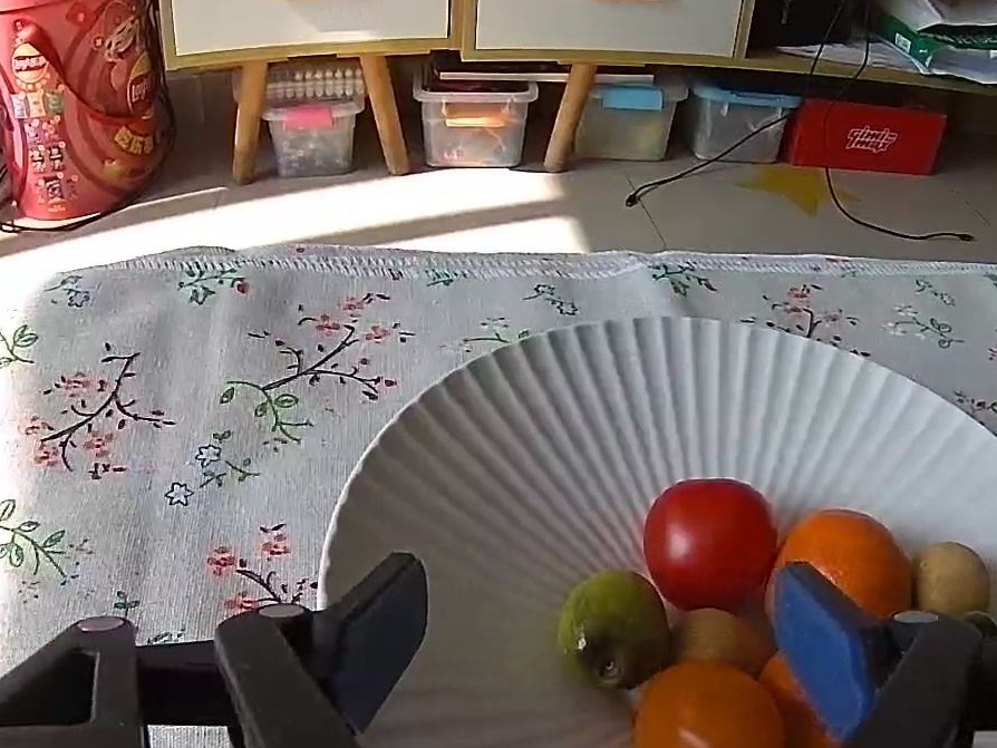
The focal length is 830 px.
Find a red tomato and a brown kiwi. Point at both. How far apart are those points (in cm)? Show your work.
Red tomato: at (707, 543), depth: about 21.4 cm
Brown kiwi: at (951, 576), depth: about 20.3 cm
Gap in the image plane: about 6.6 cm
Depth gap = 21.4 - 20.3 = 1.1 cm
Total distance = sqrt(gap in the image plane^2 + depth gap^2) = sqrt(6.6^2 + 1.1^2) = 6.7 cm
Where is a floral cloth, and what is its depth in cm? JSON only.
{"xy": [178, 401], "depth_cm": 26.7}
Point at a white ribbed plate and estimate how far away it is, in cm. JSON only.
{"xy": [580, 425], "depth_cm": 24.9}
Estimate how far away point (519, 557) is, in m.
0.22
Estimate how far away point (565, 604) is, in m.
0.20
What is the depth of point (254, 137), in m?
1.05
